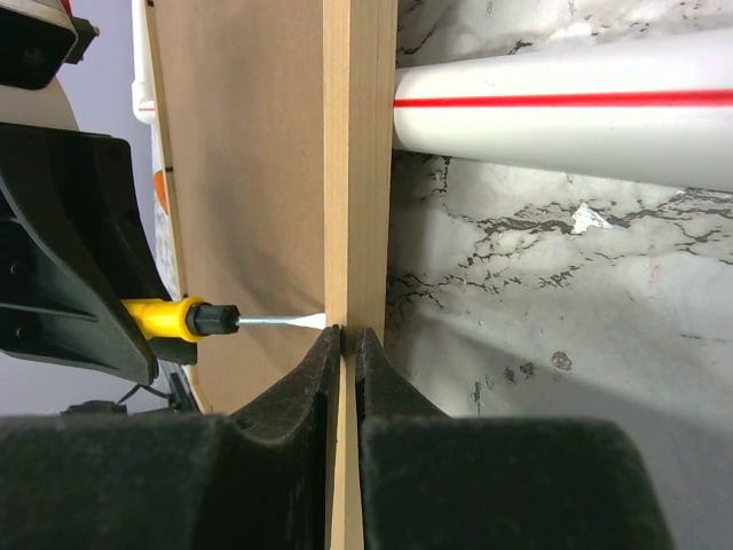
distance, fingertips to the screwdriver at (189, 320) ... 7.6 centimetres.
